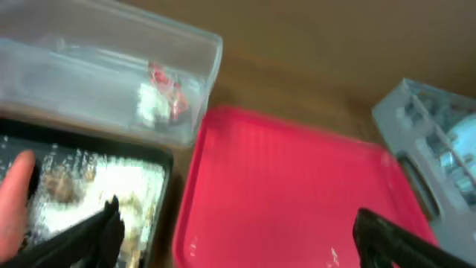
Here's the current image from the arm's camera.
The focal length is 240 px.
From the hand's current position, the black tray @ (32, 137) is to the left.
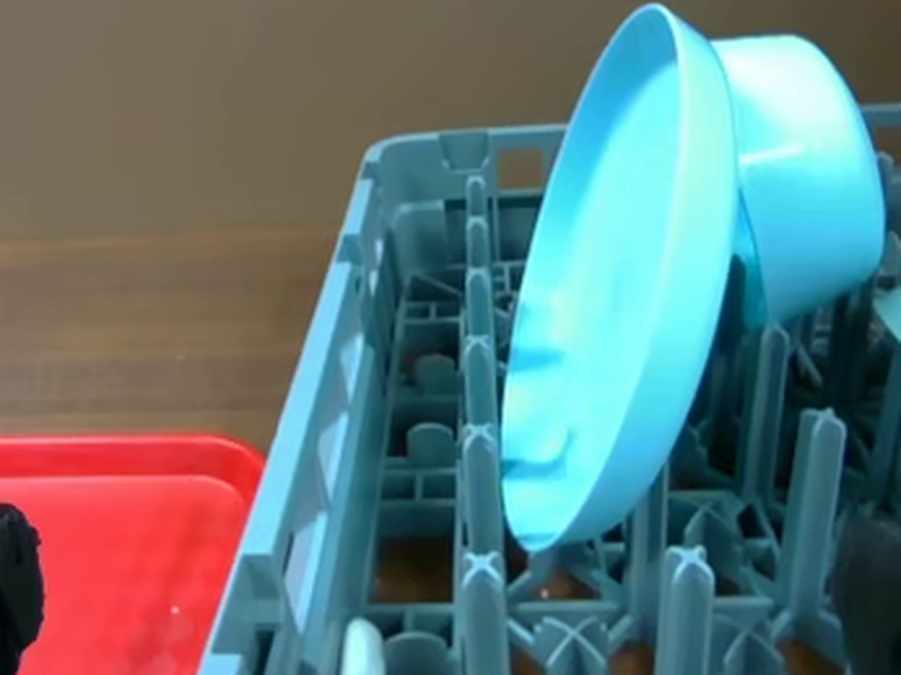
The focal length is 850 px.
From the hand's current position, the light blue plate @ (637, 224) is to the right.
